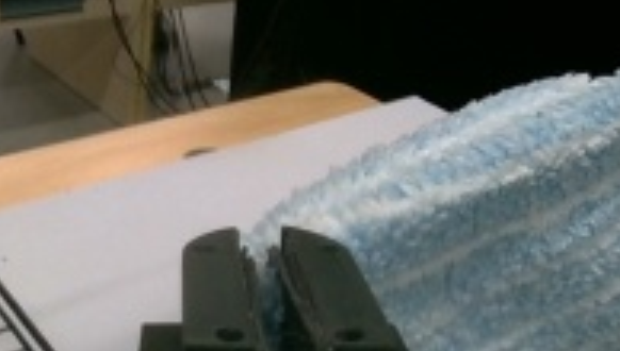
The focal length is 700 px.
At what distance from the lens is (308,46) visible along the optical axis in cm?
164.3

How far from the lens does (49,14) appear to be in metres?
1.537

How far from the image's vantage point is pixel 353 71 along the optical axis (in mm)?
1744

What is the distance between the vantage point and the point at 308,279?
0.091m

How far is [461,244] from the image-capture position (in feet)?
0.468

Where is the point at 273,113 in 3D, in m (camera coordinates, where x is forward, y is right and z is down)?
(0.713, -0.039, -0.062)

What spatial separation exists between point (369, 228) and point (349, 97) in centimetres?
66.6

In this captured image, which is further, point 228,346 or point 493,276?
point 493,276

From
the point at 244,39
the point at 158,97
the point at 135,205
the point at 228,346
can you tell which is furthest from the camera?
the point at 158,97

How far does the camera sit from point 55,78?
204.5cm

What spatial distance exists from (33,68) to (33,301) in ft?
6.178

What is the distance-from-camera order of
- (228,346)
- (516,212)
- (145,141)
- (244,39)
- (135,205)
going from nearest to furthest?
(228,346)
(516,212)
(135,205)
(145,141)
(244,39)

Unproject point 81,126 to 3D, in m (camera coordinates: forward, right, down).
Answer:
(1.816, -0.614, -0.137)

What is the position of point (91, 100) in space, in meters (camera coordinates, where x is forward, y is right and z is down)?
(1.947, -0.627, -0.218)

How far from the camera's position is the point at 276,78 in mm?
1662

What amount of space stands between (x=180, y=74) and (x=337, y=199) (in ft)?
6.344

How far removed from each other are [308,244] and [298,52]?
156.0 cm

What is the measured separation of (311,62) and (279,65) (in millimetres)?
79

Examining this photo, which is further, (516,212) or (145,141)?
(145,141)

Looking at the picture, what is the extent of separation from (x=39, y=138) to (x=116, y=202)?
136.4 centimetres

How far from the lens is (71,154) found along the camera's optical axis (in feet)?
1.835

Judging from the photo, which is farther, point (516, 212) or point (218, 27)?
point (218, 27)

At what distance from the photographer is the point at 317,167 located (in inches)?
22.88
